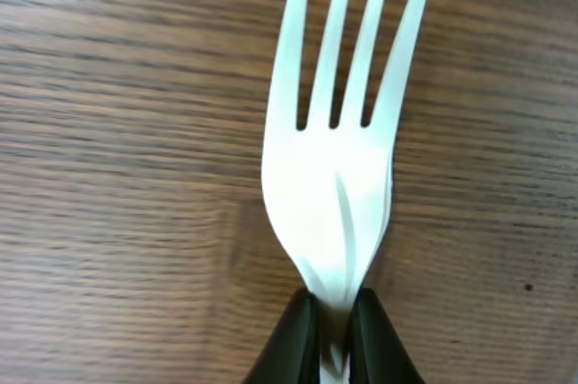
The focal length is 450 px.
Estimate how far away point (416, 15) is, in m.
0.088
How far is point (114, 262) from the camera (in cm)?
9.4
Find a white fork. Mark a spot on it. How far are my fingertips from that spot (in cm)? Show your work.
Where the fingertips would meet: at (333, 309), depth ≈ 9.5 cm
White fork: at (327, 165), depth ≈ 9.3 cm
Ahead = object depth - fingertip depth = 9.3 - 9.5 = -0.2 cm
Right of the fingertips ≈ -0.1 cm
Down from the fingertips ≈ -3.1 cm
Total distance = √(ahead² + right² + down²) = √((-0.2)² + (-0.1)² + (-3.1)²) = 3.1 cm
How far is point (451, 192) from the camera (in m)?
0.099
